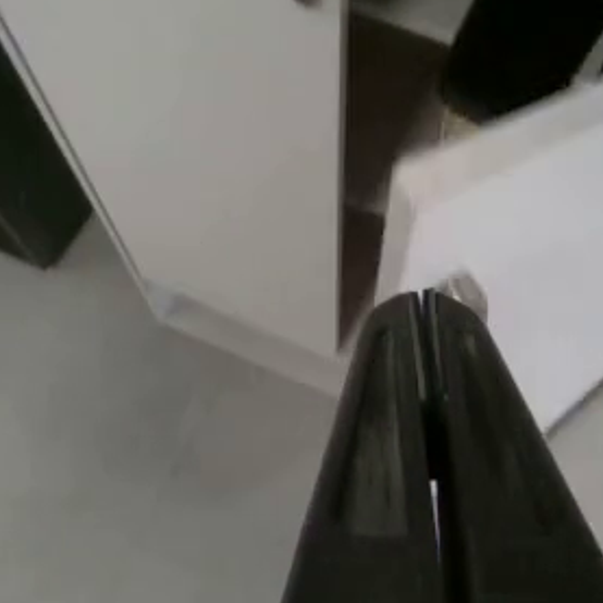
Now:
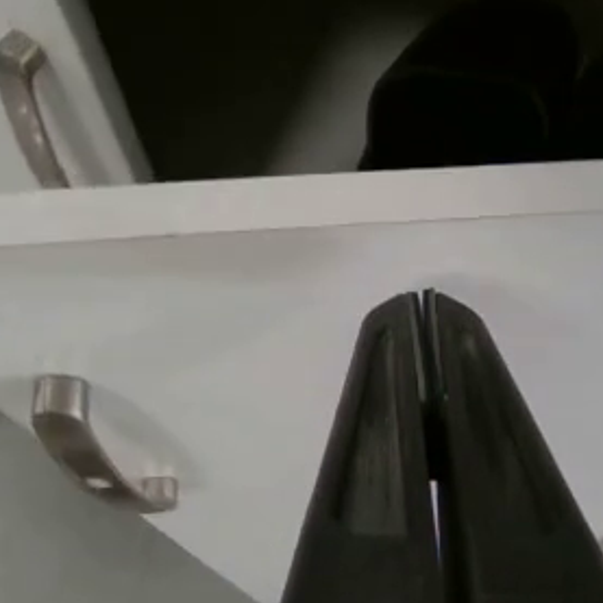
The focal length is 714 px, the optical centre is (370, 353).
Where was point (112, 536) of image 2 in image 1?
[178, 384]
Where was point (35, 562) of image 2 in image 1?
[109, 401]
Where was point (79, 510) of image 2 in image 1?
[150, 359]
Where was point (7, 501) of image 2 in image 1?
[86, 346]
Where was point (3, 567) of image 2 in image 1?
[79, 402]
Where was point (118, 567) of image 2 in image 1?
[183, 411]
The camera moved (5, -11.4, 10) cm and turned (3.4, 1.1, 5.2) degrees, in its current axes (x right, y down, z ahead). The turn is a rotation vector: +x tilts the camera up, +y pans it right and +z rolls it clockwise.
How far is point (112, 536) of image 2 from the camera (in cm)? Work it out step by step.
Same point in image 1: (178, 384)
Lens distortion: small
Without the rotation = (178, 384) rotated by (-3.4, -1.1, -5.2) degrees = (168, 445)
Shift in y = 445 - 536 = -91 px
Pixels from centre = 445 - 353 = 92 px
Depth = (focal length * move down - pixels from centre * move ahead) / shift = (714 * (-11.4) - 92 * 10) / (-91) = (-8139.6 - 920) / (-91) = -9059.6 / (-91) = 99.6 cm
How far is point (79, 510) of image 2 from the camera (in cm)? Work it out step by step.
Same point in image 1: (150, 359)
Lens distortion: small
Without the rotation = (150, 359) rotated by (-3.4, -1.1, -5.2) degrees = (138, 422)
Shift in y = 422 - 510 = -88 px
Pixels from centre = 422 - 353 = 69 px
Depth = (focal length * move down - pixels from centre * move ahead) / shift = (714 * (-11.4) - 69 * 10) / (-88) = (-8139.6 - 690) / (-88) = -8829.6 / (-88) = 100.3 cm
